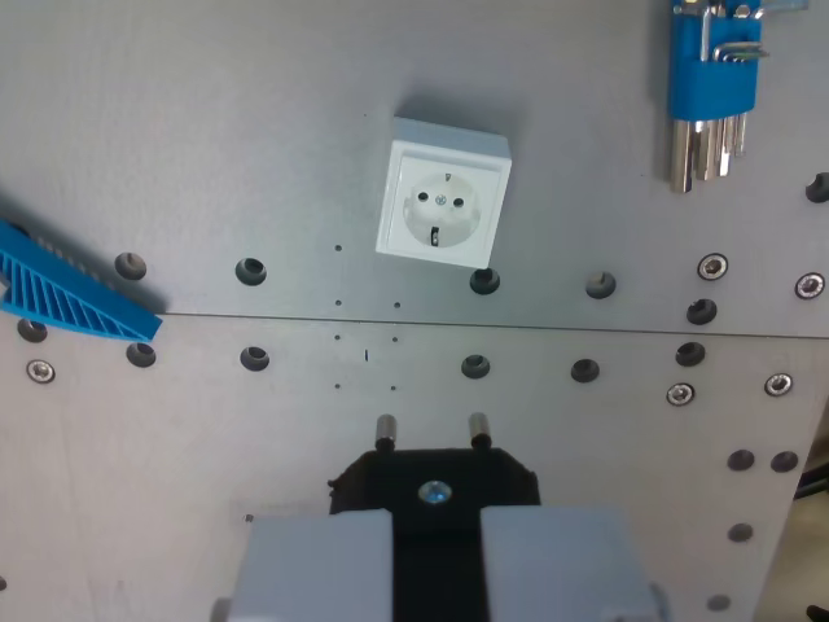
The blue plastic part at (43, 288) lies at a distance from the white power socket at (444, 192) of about 227 mm.
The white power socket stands 51 mm high.
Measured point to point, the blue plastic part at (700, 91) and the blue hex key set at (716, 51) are 20 mm apart.
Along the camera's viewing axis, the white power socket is 409 mm out.
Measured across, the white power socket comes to 59 mm.
